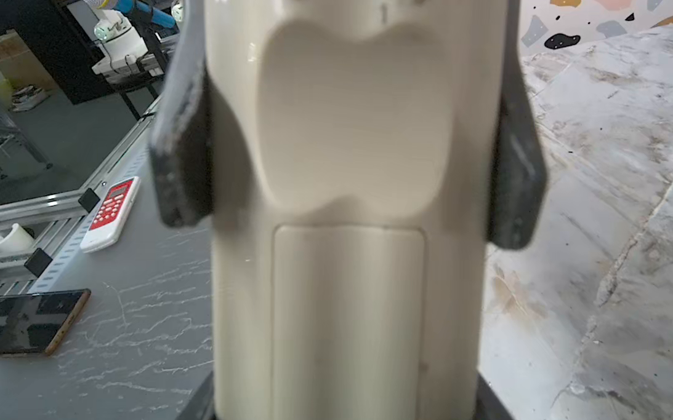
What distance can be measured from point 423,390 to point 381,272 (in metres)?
0.021

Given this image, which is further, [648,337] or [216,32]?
[648,337]

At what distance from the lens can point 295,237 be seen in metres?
0.066

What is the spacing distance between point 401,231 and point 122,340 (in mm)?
476

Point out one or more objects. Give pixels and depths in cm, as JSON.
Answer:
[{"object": "red-and-white remote", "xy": [110, 213], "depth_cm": 62.7}, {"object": "phone", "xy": [21, 322], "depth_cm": 52.8}]

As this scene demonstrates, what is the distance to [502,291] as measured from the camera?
354mm

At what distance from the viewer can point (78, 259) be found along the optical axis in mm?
594

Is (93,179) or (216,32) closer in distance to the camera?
(216,32)

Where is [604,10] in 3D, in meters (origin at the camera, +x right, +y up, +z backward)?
(0.397, 0.277, -0.578)

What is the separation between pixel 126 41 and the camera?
110.8 centimetres

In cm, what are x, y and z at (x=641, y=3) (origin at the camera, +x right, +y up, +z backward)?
(44.2, 28.0, -56.2)

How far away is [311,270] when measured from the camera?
0.068 m

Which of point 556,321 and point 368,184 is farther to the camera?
point 556,321

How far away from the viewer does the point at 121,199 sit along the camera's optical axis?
648 mm

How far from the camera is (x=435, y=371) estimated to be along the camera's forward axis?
7.3 centimetres

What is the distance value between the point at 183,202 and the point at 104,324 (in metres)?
0.495

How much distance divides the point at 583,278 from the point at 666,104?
0.769 ft

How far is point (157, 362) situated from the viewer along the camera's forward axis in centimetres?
42.5
